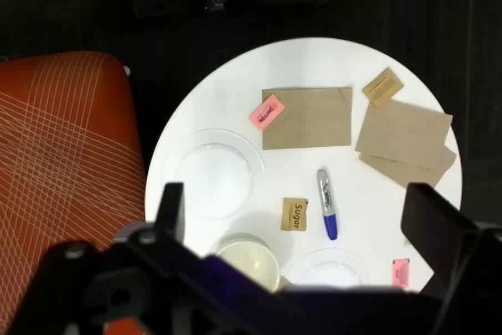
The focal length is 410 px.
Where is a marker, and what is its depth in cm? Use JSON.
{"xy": [322, 177], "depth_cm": 73.5}
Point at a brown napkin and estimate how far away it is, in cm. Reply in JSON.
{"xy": [312, 124], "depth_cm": 71.9}
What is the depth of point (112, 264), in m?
0.112
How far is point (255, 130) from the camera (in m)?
0.712
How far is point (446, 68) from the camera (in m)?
1.432
